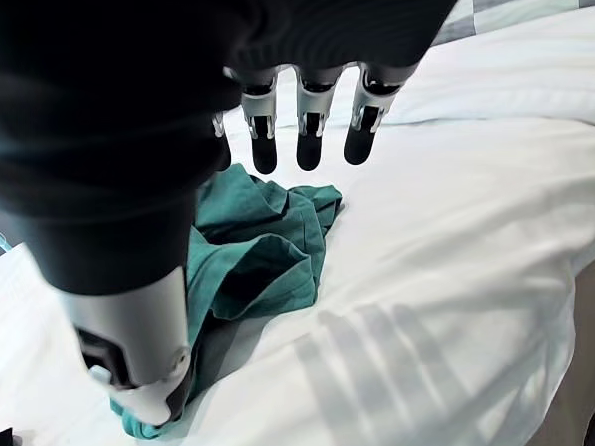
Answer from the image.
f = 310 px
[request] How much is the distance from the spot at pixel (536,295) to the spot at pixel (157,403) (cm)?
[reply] 22.2 centimeters.
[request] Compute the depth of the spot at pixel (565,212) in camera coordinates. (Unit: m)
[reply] 0.230 meters.
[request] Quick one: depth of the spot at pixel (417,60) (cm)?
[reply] 8.8 centimeters.
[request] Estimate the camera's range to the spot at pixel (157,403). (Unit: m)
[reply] 0.080 meters.
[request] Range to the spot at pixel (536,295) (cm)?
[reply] 20.3 centimeters.
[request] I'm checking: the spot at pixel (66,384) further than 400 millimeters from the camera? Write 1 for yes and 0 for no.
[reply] 0
